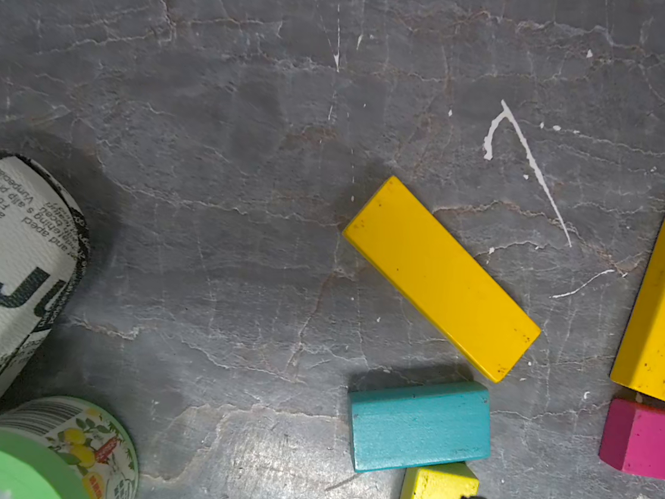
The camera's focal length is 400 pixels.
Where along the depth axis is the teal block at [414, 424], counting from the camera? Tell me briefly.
Approximately 7 inches.
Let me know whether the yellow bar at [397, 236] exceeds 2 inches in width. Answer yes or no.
No
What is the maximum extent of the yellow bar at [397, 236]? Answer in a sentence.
That's around 4 inches.
